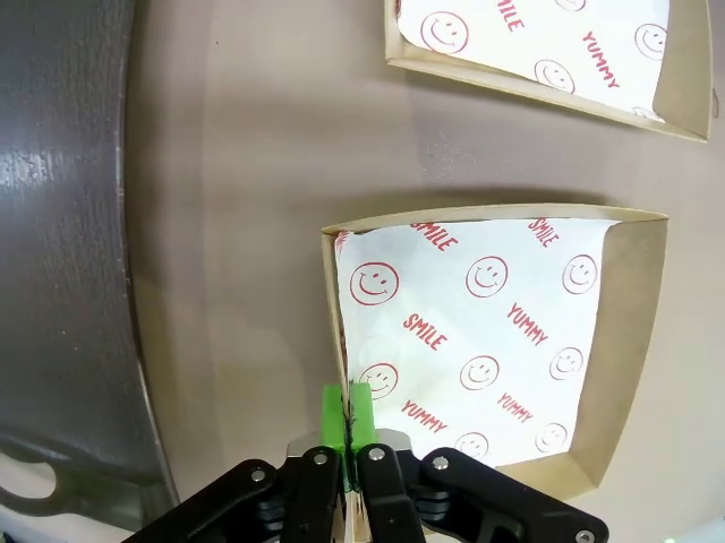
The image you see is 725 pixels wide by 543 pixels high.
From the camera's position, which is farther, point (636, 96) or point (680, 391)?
point (680, 391)

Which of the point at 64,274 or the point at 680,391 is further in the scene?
the point at 680,391

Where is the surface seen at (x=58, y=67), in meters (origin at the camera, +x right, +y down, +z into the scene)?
(-0.123, -0.088, 0.121)

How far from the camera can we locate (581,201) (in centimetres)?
15.4

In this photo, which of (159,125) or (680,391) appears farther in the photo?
(680,391)

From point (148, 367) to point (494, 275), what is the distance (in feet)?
0.52

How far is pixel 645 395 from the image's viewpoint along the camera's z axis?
19.1cm

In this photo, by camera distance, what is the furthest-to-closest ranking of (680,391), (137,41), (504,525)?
(680,391) > (137,41) > (504,525)

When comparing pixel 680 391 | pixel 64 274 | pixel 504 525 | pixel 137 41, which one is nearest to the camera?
pixel 504 525

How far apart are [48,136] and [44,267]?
59 millimetres

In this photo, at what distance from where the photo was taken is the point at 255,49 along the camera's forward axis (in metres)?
0.13

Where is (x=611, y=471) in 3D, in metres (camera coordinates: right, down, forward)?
(0.165, 0.123, 0.208)

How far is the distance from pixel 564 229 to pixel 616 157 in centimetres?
4.4

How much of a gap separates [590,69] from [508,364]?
131mm

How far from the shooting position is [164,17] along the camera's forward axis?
125mm

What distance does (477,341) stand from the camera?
0.17m

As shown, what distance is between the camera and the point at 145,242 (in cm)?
15.3

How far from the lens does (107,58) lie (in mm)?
122

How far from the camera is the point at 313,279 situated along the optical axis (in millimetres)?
161

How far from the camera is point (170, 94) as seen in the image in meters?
0.14

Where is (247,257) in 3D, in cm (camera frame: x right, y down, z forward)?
(-4.2, -0.9, 15.7)

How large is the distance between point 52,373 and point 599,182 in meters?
0.28

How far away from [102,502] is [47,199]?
17.1 centimetres
